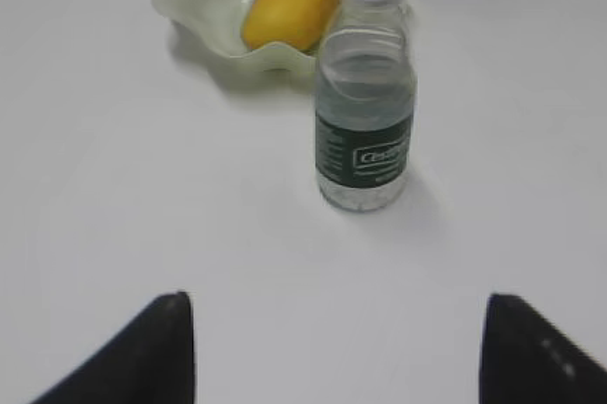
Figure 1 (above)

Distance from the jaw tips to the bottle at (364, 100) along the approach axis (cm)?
Approximately 26 cm
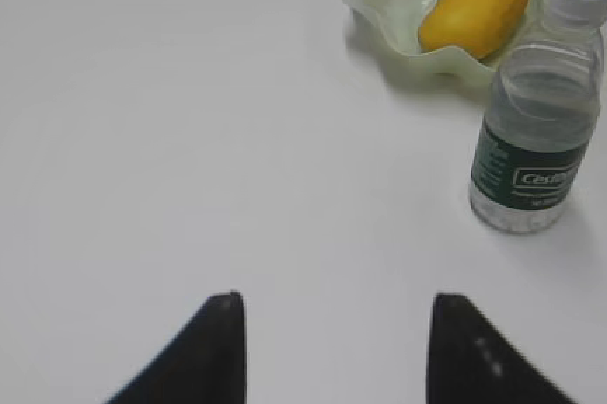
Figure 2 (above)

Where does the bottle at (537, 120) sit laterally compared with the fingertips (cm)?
Right 11 cm
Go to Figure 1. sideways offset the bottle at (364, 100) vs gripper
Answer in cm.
Right 2 cm
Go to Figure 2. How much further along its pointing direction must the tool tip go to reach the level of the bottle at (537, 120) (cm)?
Approximately 25 cm
